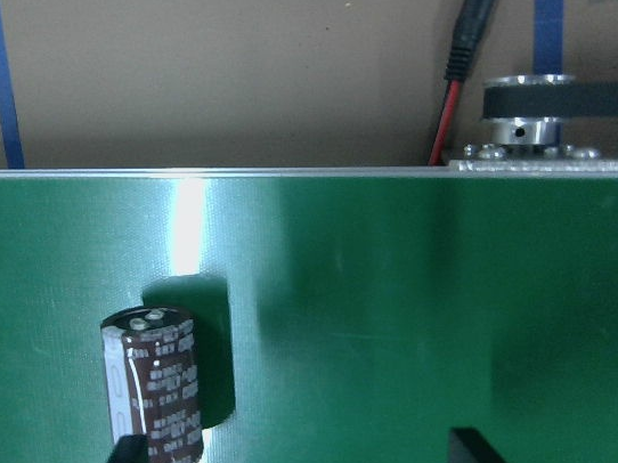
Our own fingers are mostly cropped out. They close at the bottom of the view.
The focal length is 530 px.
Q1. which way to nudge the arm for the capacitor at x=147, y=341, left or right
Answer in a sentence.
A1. Aligning the TCP with the capacitor requires a shift to the left.

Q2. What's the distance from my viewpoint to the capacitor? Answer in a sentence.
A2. From the viewpoint of this photo, the capacitor is 16.1 centimeters away.

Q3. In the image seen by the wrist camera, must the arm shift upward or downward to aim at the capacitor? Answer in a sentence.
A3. In this camera frame, the fingers aim at the capacitor once they move up.

